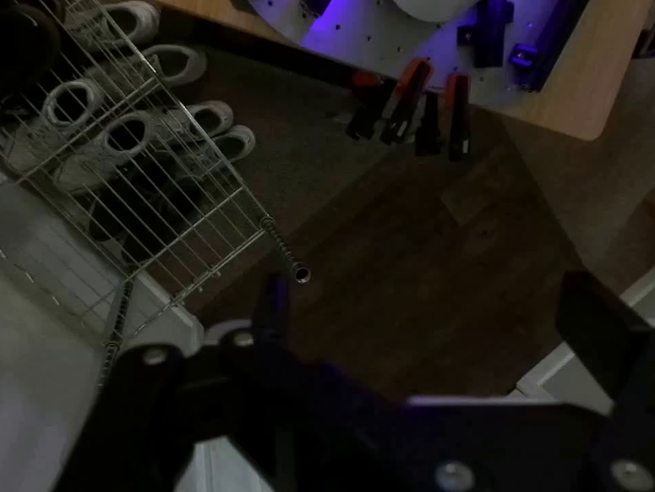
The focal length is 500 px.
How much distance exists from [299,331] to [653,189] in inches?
60.39

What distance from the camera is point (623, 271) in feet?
6.904

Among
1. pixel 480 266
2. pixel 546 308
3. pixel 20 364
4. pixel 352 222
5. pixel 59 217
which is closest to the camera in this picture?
pixel 20 364

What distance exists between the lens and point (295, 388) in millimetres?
90

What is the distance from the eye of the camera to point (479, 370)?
2.072m

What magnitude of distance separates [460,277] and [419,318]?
0.224 m

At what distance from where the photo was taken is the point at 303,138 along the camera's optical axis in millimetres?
1593

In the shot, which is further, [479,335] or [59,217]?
[479,335]

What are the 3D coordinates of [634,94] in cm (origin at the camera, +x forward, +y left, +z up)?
(185.3, -114.4, 56.2)

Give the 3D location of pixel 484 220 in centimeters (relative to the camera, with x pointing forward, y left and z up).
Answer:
(186.2, -58.5, 9.5)

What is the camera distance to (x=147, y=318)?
132.9 cm

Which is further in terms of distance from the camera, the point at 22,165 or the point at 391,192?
the point at 391,192

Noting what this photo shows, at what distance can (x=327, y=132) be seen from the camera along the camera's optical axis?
5.277 ft

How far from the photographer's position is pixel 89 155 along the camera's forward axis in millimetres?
1230

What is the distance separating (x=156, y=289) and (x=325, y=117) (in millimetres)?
754

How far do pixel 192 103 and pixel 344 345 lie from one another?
99.5 cm

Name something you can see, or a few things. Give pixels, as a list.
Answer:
- wire rack [166,226]

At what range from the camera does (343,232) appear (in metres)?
1.731
